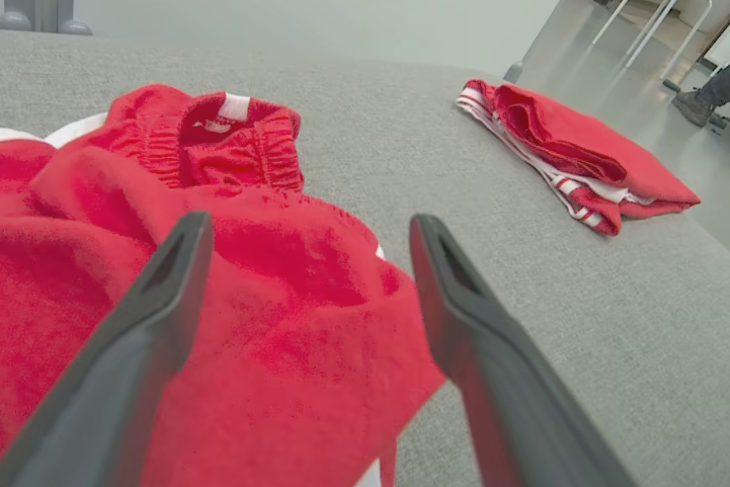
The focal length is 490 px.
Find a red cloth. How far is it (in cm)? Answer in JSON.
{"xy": [603, 173], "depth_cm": 37.3}
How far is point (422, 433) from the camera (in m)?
0.202
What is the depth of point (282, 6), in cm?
75.4
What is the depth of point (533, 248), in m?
0.325
